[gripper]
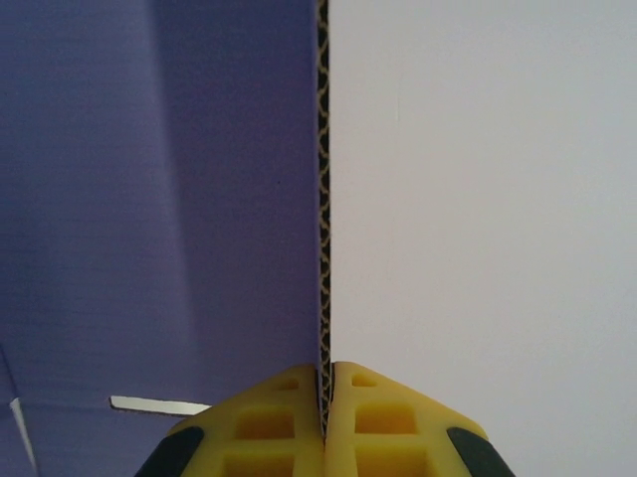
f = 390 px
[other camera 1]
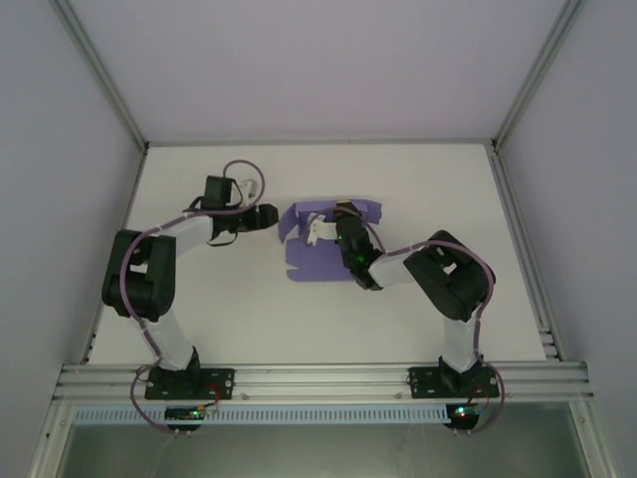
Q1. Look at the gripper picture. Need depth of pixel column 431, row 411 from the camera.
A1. It's about 6.8 cm away.

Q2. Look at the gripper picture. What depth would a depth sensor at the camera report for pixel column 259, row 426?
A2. Looks like 7.0 cm.

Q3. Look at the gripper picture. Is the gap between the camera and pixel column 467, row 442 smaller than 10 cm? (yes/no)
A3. Yes

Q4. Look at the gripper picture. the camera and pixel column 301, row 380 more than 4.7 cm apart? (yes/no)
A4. Yes

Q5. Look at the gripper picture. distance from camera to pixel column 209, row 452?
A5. Approximately 5.7 cm.

